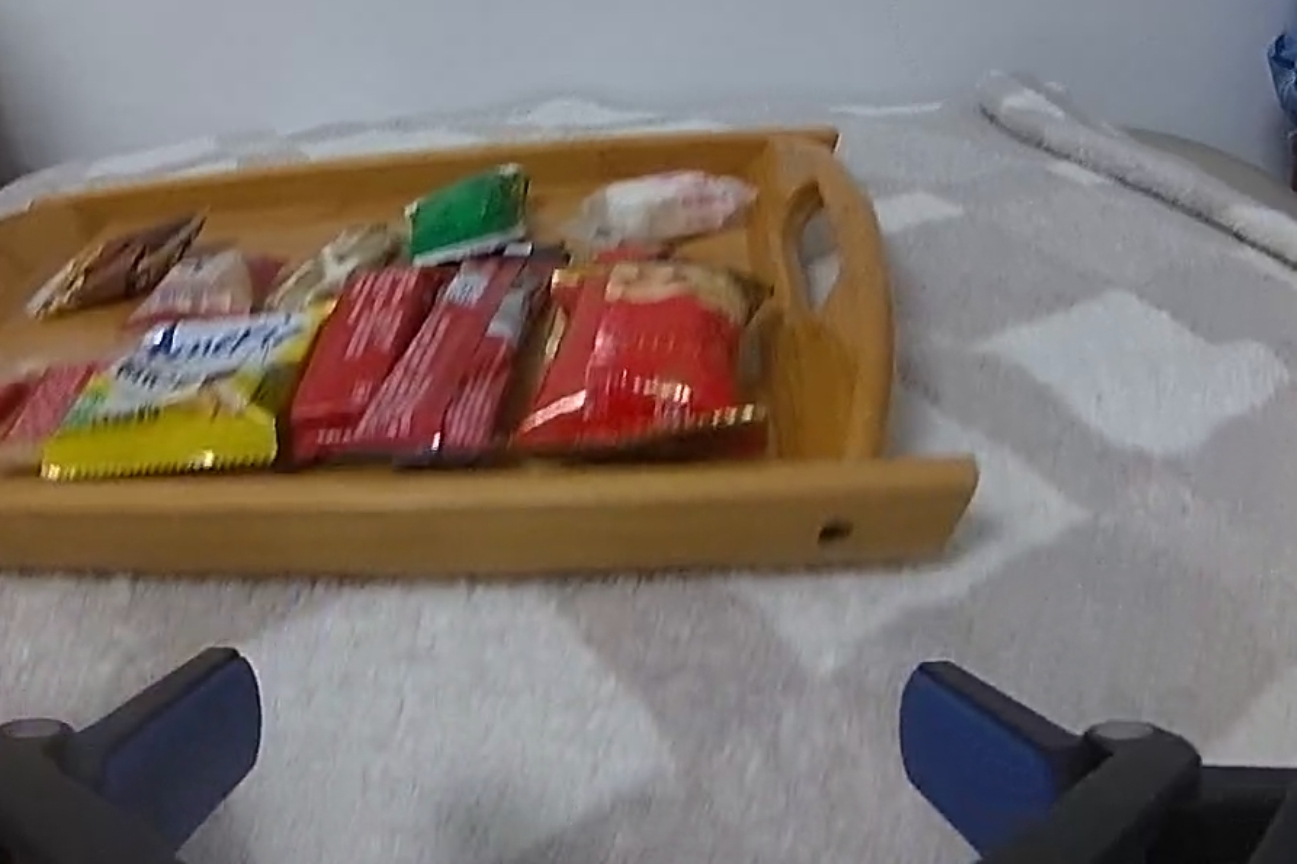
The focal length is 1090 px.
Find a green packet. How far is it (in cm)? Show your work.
Pixel: (478, 214)
Endpoints: (409, 231), (526, 201)
Span in the image = √((526 - 409)² + (231 - 201)²) = 121 px
Actual span ≈ 4.4 cm
Depth = focal length · actual span / span in the image = 1090 · 4.4 / 121 = 39.6 cm
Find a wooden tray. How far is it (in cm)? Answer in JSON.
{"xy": [816, 503], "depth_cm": 23.1}
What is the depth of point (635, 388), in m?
0.253
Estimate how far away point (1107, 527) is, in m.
0.249
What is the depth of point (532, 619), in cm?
24.4
